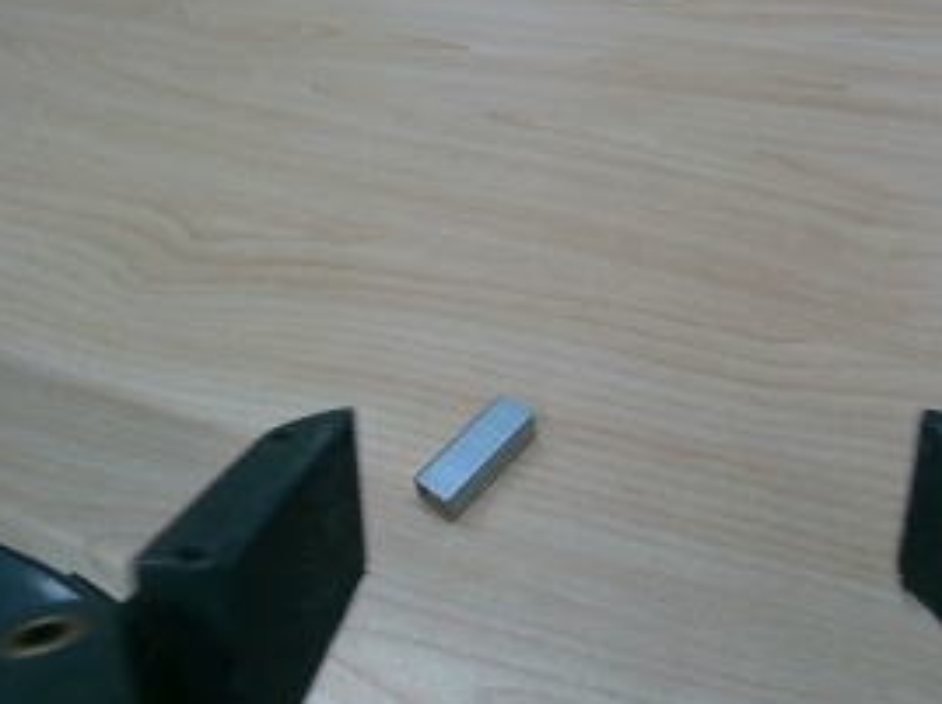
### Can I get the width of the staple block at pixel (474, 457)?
1.5 cm.

